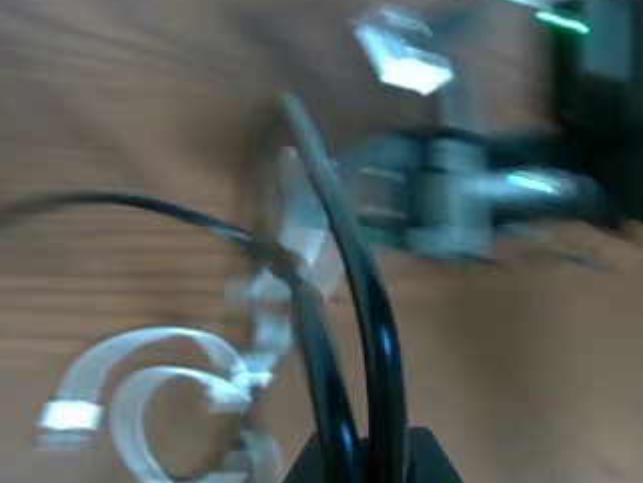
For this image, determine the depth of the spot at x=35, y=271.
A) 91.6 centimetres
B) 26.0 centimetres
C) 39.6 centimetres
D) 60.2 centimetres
C) 39.6 centimetres
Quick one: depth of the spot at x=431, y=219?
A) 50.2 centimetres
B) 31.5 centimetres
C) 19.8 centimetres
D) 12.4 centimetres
B) 31.5 centimetres
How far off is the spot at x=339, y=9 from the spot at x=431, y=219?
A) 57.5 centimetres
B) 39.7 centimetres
B) 39.7 centimetres
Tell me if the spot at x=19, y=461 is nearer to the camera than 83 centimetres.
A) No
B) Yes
B) Yes
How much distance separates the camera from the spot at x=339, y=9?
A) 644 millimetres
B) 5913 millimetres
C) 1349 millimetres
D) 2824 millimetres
A) 644 millimetres
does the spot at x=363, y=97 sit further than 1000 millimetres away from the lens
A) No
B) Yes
A) No
